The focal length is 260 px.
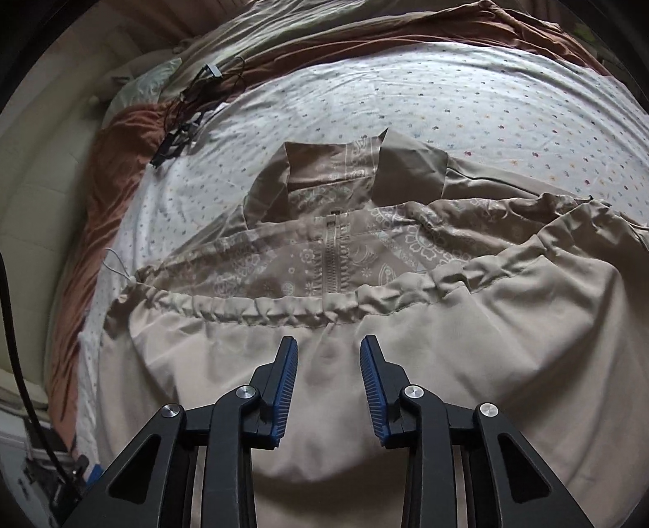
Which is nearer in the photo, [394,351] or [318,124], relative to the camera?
[394,351]

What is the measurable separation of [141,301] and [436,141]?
372mm

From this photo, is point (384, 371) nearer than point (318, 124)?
Yes

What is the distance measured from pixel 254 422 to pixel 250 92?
1.777 feet

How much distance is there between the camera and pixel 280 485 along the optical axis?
10.0cm

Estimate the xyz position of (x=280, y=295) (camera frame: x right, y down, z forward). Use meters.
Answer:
(-0.035, 0.025, 0.200)

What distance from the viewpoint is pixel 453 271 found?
146 mm

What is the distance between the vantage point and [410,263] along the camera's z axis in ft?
0.56

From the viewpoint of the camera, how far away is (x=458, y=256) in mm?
163

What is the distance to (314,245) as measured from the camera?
0.21 m

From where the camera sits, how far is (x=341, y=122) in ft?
0.96

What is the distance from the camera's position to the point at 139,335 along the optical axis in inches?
7.66

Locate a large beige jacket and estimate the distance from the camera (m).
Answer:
(469, 326), 0.115 m

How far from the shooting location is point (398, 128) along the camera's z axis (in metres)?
0.26

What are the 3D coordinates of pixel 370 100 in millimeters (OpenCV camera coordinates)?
(63, -231, 301)

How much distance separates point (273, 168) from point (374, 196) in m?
0.11

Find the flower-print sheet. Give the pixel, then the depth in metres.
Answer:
[407,90], 0.288 metres

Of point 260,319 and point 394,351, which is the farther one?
point 260,319

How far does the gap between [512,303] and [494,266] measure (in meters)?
0.03
